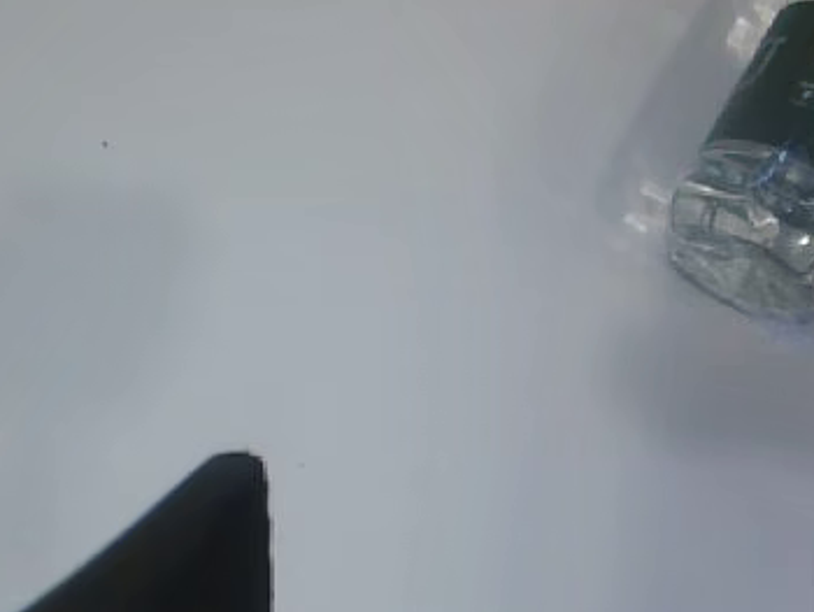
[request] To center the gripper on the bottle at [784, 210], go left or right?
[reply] right
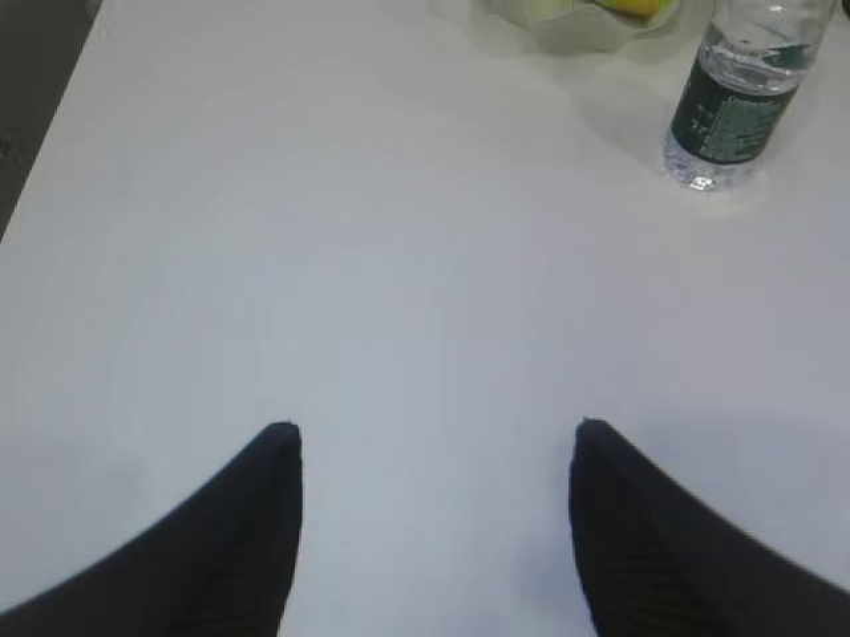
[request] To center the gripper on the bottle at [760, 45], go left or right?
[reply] right
